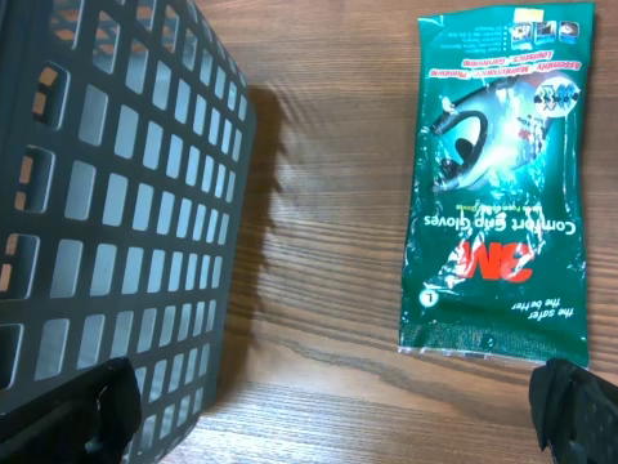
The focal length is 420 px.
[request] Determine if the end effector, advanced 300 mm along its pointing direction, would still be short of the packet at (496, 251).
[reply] no
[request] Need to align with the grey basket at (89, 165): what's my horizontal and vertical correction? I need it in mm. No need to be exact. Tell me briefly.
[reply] That's 118 mm to the left and 15 mm up.
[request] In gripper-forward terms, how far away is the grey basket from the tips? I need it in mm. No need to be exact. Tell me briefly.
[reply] 118 mm ahead.
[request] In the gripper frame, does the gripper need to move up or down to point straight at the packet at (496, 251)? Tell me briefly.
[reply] Shift down.
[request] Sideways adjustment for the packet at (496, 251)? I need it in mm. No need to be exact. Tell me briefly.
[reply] Around 123 mm to the right.
